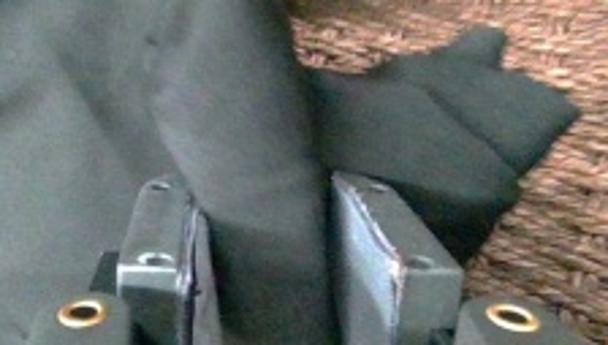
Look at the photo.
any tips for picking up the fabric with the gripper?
pinch a raised fold between the jaws and lift slowly so it doesn't slip out.
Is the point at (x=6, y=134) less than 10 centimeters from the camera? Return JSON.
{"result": false}
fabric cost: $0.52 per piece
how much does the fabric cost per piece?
$0.52
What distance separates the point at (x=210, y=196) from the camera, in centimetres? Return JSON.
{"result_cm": 9.0}
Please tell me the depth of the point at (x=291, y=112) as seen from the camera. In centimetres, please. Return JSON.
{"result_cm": 9.2}
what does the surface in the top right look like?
brown, woven and straw-like
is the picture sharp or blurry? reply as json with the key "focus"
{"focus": "blurry"}
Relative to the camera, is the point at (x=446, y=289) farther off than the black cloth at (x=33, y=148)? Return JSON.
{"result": false}
